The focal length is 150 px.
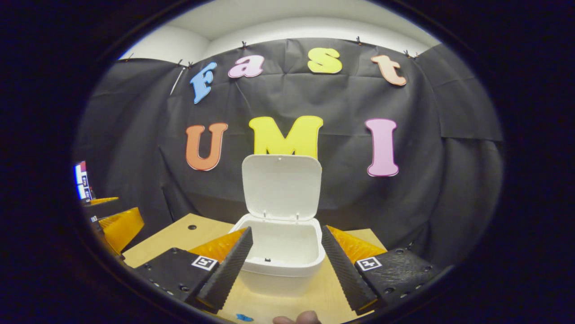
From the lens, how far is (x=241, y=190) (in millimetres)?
698

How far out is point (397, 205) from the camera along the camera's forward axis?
576 millimetres

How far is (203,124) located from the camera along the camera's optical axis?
69.2 centimetres

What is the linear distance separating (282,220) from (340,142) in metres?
0.44

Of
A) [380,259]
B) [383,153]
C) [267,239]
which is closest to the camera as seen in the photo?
[380,259]

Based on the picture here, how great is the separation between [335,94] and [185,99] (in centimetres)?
90.5

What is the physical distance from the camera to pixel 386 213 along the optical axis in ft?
1.96

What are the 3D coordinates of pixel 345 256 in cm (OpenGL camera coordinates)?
(4.3, -6.5, -8.4)

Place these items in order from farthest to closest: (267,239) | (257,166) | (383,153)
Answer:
(383,153)
(267,239)
(257,166)

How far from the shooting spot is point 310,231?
34.1cm

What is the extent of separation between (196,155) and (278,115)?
0.52 m

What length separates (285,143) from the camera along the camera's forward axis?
62.5 centimetres

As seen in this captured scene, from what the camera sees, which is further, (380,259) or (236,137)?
(236,137)

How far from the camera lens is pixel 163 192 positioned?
78.8cm

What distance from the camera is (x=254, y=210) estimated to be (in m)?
0.35

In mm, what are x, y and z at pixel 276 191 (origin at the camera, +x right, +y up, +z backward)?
(-20, -38, -332)

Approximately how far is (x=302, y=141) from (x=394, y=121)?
451 millimetres

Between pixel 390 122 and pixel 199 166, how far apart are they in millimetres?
1003

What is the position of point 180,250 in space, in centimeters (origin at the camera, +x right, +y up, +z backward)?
(-7.5, -6.0, -7.1)

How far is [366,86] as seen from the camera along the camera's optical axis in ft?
1.65

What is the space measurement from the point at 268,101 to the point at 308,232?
2.134 ft

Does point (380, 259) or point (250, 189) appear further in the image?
point (250, 189)
